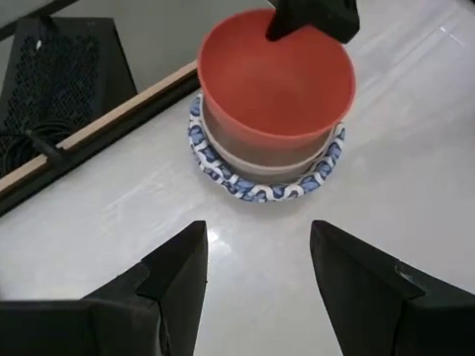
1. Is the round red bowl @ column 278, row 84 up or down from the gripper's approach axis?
Up.
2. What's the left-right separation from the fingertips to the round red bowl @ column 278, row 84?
Right: 4.3 cm.
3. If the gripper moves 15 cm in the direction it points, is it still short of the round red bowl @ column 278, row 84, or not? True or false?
True.
